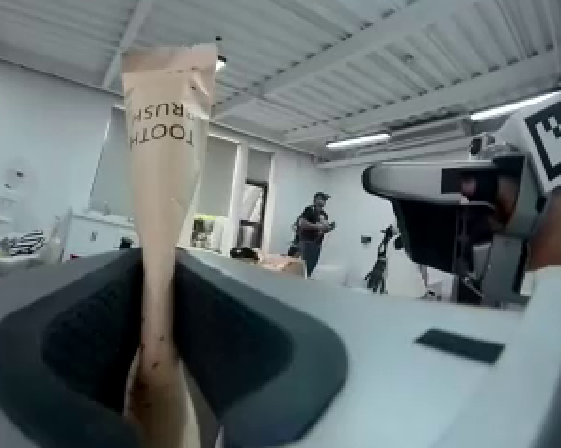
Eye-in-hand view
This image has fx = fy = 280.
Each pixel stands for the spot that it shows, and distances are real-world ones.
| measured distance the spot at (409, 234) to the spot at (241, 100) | 395 centimetres |
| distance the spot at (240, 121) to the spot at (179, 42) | 246 centimetres |
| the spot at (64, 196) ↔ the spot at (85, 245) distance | 82 centimetres |
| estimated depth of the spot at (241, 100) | 378 centimetres |
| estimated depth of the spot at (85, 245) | 309 centimetres |
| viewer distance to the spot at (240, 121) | 485 centimetres |
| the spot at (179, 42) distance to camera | 241 centimetres |
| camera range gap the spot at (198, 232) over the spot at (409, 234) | 469 centimetres |
